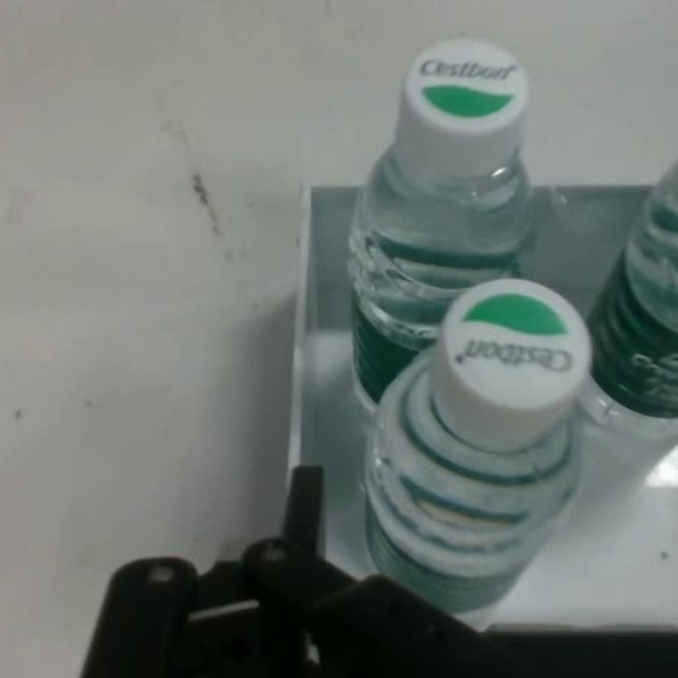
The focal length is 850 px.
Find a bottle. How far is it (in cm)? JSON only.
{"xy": [441, 225], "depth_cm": 23.7}
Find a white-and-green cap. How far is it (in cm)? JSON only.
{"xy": [510, 366], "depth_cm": 18.0}
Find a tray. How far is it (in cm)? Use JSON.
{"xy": [623, 564], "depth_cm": 34.6}
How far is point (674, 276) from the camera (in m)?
0.272
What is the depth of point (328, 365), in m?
0.386
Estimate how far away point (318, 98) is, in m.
0.458
